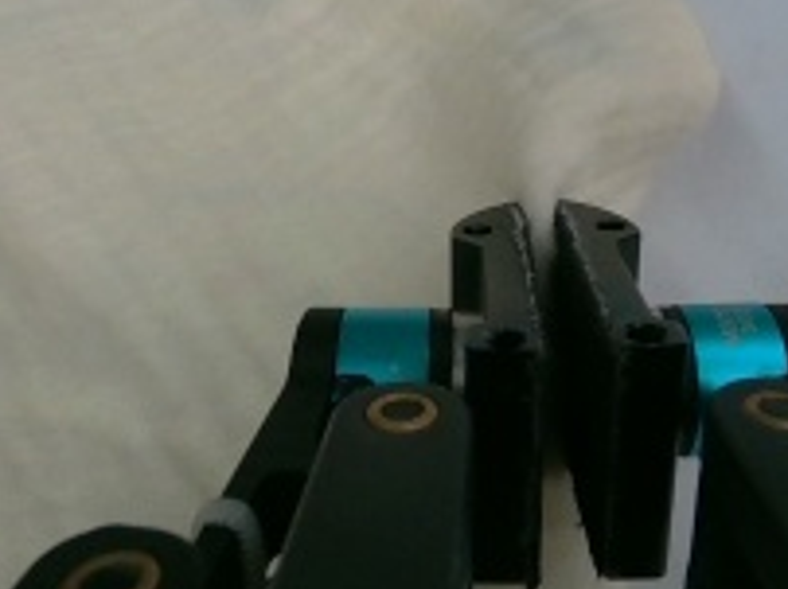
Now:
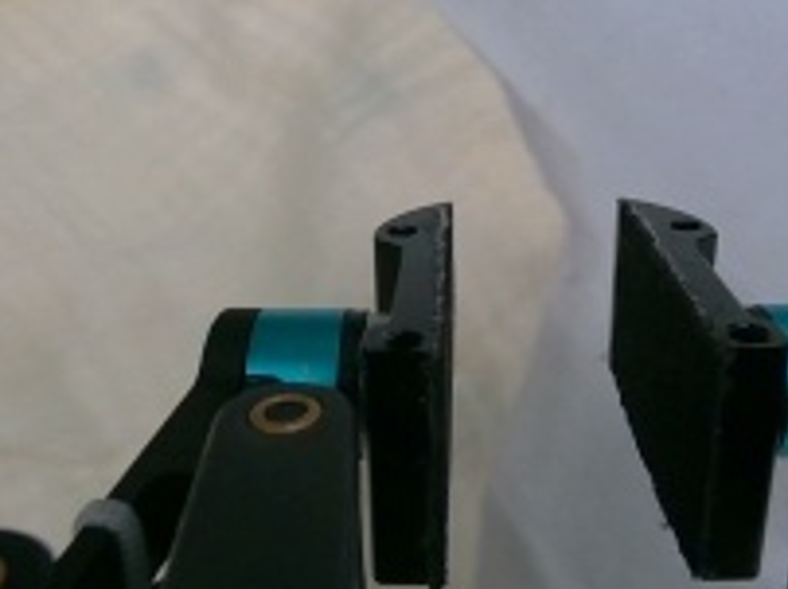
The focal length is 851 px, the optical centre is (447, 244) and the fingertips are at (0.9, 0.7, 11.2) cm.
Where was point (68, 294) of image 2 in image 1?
[125, 236]
